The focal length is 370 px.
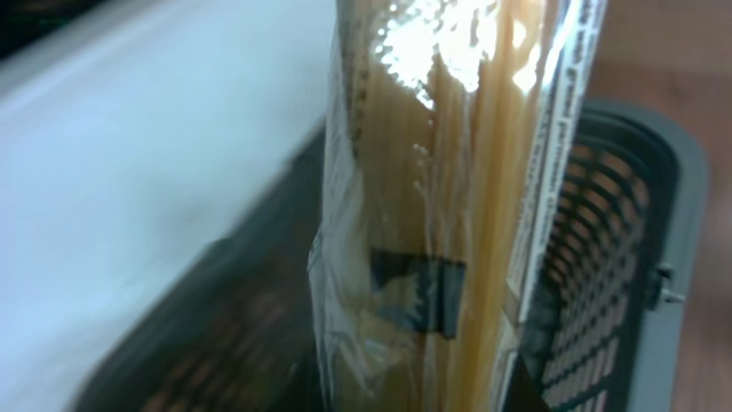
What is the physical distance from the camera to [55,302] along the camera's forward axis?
391 mm

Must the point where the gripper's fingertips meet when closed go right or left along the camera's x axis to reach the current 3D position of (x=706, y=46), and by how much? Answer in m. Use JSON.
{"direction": "right", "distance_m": 0.628}

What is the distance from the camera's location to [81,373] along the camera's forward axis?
17.21 inches

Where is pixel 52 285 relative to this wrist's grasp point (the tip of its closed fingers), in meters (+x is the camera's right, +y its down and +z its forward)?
(-0.330, 0.049, 0.289)

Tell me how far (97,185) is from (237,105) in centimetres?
22.0

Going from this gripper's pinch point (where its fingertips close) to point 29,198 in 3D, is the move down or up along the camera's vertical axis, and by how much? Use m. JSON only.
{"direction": "up", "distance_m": 0.041}

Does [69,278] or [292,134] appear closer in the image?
[69,278]

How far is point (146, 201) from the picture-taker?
0.460 metres

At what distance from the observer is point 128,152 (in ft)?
1.391

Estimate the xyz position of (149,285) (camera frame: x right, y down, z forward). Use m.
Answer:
(-0.294, 0.106, 0.494)

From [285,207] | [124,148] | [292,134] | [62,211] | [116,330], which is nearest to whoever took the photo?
[285,207]

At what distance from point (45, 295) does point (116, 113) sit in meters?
0.204

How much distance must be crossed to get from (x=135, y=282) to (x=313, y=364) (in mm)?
506

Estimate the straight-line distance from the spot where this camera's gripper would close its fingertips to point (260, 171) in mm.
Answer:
573

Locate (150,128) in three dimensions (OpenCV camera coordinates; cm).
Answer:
(-26.1, -9.3, 44.2)

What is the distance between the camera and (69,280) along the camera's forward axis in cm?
39.7

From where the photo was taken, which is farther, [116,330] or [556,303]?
[116,330]

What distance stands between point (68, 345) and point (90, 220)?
0.144 metres

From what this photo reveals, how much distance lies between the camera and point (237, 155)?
57.6 centimetres

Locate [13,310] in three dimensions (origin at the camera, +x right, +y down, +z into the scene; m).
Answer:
(-0.347, 0.102, 0.360)

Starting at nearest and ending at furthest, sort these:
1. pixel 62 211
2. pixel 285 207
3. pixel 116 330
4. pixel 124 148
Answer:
1. pixel 285 207
2. pixel 62 211
3. pixel 124 148
4. pixel 116 330

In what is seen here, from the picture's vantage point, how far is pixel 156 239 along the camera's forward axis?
0.486 meters

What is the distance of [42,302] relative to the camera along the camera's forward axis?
0.380 meters

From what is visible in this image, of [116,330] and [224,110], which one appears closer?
[116,330]

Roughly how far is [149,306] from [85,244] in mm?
136

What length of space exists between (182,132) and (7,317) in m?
0.262

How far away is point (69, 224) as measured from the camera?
38.5 centimetres
